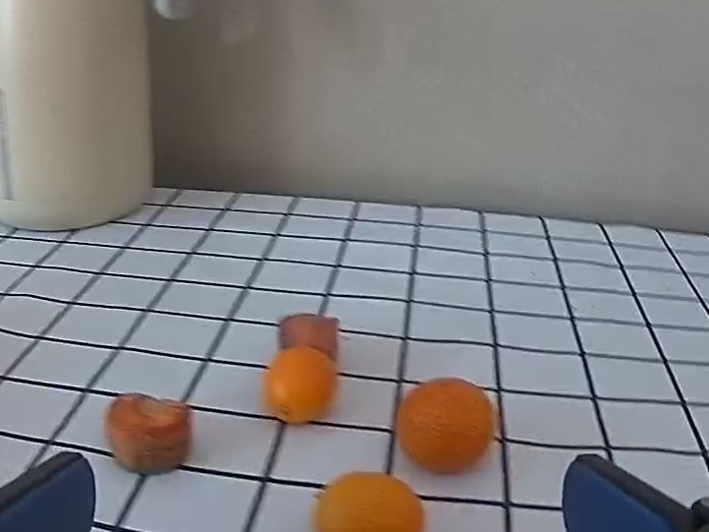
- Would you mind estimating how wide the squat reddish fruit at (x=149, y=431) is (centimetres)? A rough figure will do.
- roughly 4 cm
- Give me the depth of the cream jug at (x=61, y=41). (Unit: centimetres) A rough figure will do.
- 45 cm, roughly.
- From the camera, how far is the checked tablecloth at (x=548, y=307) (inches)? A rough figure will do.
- About 17 in.
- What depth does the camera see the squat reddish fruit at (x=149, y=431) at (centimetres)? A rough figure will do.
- The squat reddish fruit at (x=149, y=431) sits about 28 cm away.
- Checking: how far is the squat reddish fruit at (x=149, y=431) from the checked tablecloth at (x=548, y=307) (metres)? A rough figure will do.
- My estimate is 0.25 m.
